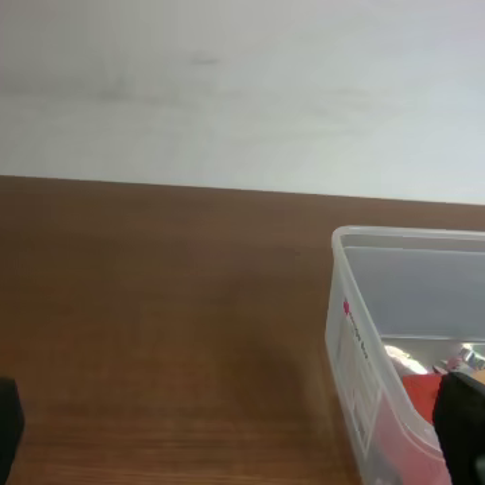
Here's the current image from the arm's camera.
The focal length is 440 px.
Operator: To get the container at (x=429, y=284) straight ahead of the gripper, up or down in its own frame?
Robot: down
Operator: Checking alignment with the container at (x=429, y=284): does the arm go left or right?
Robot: right
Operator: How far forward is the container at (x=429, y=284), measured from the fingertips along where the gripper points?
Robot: 0.223 m
